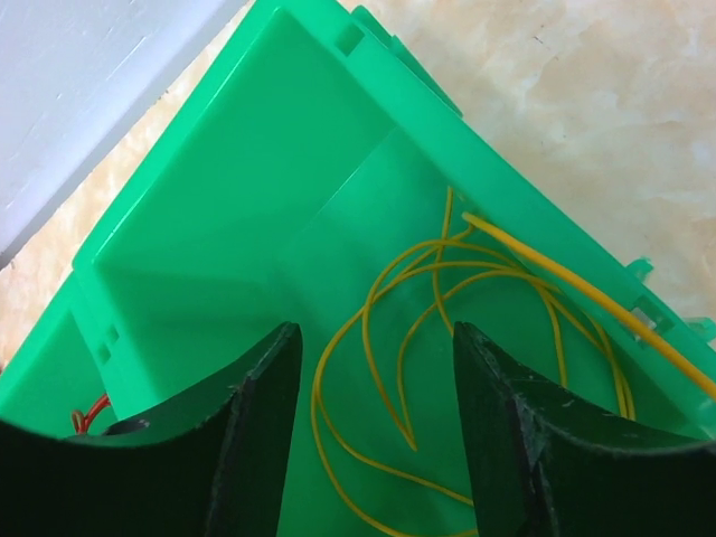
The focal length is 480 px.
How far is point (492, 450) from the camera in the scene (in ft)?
0.298

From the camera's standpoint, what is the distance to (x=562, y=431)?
0.219 ft

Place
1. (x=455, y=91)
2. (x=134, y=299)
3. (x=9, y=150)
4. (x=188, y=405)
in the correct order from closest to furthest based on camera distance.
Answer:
(x=188, y=405)
(x=134, y=299)
(x=455, y=91)
(x=9, y=150)

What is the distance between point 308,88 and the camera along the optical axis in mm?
158

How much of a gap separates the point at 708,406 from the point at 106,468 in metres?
0.098

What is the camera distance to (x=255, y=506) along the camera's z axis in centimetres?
9.1

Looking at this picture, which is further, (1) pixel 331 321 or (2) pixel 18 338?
(2) pixel 18 338

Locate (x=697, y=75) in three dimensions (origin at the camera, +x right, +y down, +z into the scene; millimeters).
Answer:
(105, -60, 143)

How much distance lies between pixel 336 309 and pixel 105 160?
0.198 m

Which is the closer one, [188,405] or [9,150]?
[188,405]

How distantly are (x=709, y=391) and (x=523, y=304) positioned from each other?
79mm

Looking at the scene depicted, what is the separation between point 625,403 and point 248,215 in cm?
14.2

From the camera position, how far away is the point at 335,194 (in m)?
0.199

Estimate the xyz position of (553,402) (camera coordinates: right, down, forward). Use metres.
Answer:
(0.035, 0.024, 0.084)

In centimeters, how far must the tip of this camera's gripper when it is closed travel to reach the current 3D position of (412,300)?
3.8

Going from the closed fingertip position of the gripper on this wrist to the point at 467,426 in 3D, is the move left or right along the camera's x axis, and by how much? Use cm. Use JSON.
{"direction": "right", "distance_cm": 2.1}

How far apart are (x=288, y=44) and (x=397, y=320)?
0.103m

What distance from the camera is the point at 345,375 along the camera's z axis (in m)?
0.193

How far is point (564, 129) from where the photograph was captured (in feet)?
0.534

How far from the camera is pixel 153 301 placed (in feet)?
0.557

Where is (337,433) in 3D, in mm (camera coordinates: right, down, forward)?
(-8, 64, 189)

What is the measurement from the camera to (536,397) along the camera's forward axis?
0.086 meters

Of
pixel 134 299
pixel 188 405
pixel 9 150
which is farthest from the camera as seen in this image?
pixel 9 150

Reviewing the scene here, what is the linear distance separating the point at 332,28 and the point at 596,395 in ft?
0.436

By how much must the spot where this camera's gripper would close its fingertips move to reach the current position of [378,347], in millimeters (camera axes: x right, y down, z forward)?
(2, 11, 39)

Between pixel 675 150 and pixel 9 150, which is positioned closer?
pixel 675 150

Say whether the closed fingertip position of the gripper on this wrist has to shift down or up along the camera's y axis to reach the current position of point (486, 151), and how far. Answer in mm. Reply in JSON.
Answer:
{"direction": "up", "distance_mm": 46}
